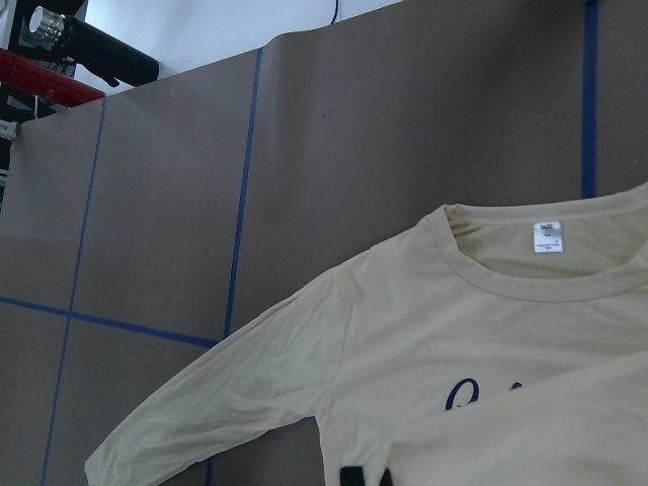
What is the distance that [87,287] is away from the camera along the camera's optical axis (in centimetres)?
80.0

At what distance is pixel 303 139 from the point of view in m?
0.561

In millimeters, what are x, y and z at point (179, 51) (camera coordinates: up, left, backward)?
(376, 287, -924)

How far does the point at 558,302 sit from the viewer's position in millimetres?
371

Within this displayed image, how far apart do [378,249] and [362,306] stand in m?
0.060

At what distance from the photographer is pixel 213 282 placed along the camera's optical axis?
0.616 metres

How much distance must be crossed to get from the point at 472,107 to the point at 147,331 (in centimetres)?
53.1

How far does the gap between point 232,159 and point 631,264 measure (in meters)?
0.470

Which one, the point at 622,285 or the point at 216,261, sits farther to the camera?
the point at 216,261

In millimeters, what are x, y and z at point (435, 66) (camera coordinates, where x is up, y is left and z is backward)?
(176, -111, -471)

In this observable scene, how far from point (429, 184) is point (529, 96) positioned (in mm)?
115

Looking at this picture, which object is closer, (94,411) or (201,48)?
(94,411)

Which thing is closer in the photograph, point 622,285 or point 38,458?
point 622,285

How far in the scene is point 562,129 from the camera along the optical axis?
39.2 cm

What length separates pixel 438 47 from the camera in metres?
0.472

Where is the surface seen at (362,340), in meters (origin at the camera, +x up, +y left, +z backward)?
(-0.100, -0.038, -0.471)

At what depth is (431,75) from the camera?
0.472 m

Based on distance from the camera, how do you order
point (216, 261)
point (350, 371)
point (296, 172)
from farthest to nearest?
1. point (216, 261)
2. point (296, 172)
3. point (350, 371)

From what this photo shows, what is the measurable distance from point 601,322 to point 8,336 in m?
1.056

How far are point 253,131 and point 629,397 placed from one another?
492 mm

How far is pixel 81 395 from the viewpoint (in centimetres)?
75.9

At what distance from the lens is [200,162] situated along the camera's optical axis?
669 mm

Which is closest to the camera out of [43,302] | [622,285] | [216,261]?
[622,285]
